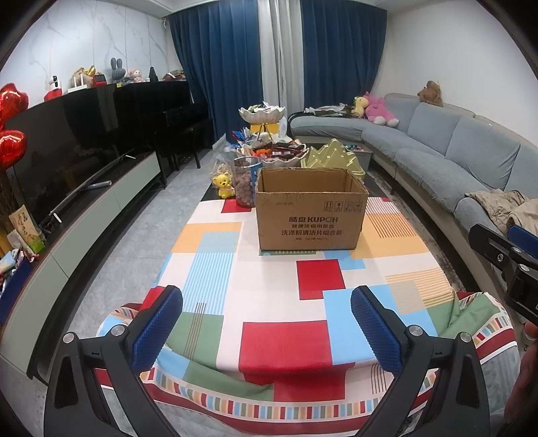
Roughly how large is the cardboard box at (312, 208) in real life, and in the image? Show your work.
Real size ≈ 23.3 cm
Endpoints: (255, 210), (366, 208)
Apparent size = √((366 - 255)² + (210 - 208)²) = 111 px
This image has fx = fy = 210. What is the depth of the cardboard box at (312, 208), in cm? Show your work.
Depth = focal length × real size / apparent size = 210 × 23.3 / 111 = 44.1 cm
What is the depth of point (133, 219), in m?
1.451
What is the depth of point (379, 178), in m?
1.714
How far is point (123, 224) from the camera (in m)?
1.387
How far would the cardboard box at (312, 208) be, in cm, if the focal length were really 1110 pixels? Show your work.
Depth = focal length × real size / apparent size = 1110 × 23.3 / 111 = 233.0 cm
